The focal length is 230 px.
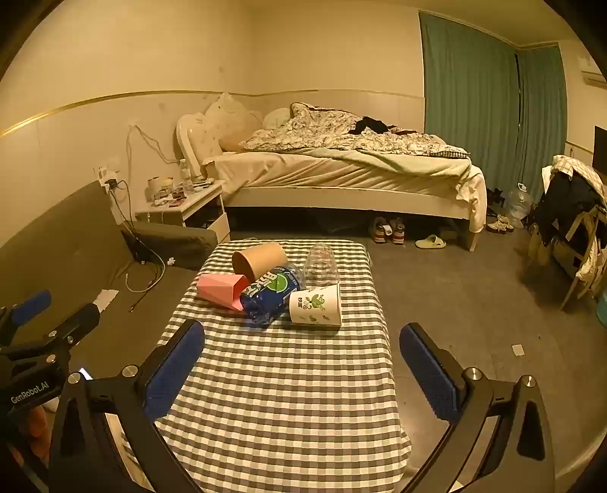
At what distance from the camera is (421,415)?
0.61m

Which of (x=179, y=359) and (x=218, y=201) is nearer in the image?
(x=179, y=359)

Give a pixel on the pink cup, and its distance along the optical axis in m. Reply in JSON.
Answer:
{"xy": [222, 290], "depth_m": 0.395}

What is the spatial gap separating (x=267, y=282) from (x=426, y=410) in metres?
0.76

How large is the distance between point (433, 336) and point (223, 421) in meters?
0.96

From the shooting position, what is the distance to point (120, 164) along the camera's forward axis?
0.91 m

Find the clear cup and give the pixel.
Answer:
(321, 265)

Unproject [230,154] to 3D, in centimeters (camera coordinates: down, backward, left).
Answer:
(-71.4, -150.1, 51.7)

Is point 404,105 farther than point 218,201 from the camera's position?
Yes

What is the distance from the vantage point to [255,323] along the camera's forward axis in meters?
0.40

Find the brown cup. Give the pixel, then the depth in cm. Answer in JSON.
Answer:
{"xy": [259, 259], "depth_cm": 43.1}

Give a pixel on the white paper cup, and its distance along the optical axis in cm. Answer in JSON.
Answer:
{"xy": [315, 305], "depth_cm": 35.5}

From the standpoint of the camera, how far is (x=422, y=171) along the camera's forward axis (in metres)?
1.19

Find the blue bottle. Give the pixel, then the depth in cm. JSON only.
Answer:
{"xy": [271, 294], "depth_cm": 37.5}

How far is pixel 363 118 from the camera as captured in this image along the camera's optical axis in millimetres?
1757

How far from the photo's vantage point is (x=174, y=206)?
3.481ft

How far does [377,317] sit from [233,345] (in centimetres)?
25.4

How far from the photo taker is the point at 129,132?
3.001 feet

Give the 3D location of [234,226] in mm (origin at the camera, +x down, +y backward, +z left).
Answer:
(-220, -1783, 543)

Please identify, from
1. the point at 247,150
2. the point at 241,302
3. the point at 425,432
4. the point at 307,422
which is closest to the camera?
the point at 307,422

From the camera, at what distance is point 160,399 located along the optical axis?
0.06 metres

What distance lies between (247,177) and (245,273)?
45.55 inches
